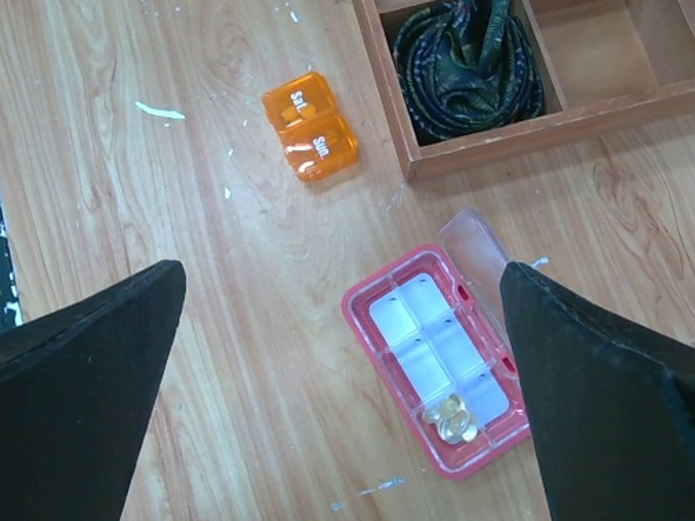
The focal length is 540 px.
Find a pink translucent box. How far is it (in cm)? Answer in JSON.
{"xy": [425, 319], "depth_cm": 30.5}
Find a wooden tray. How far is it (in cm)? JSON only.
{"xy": [681, 22], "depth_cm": 30.0}
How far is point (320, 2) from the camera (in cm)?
35.5
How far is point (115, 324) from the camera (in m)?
0.11
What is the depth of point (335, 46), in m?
0.35
